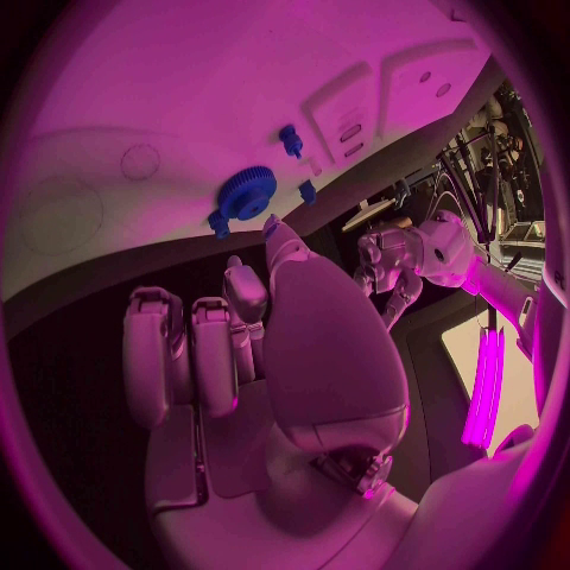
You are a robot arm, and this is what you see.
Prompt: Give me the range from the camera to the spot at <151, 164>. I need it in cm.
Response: It's roughly 6.4 cm from the lens.

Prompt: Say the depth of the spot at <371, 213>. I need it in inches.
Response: Roughly 49.4 in from the viewpoint.

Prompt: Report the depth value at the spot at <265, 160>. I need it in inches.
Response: Estimated at 4.8 in.

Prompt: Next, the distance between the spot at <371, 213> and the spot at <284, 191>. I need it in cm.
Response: Around 139.9 cm, point to point.

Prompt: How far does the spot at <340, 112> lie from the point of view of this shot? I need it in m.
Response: The camera is 0.088 m from the spot at <340, 112>.

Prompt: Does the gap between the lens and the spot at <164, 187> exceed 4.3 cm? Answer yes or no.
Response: yes

